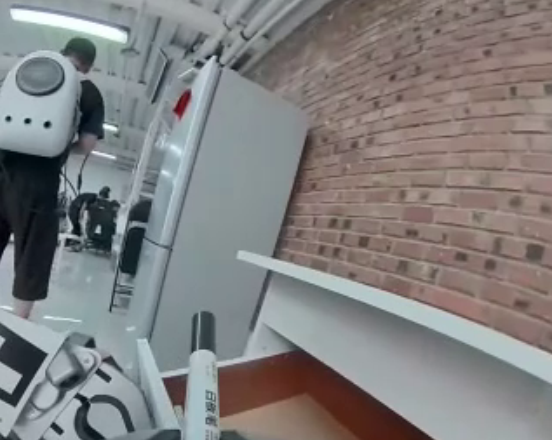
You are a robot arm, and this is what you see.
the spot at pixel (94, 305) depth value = 1.76 m
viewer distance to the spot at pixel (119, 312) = 1.78 m
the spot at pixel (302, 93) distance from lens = 1.73 m
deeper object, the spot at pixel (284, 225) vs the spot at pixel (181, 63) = The spot at pixel (181, 63)
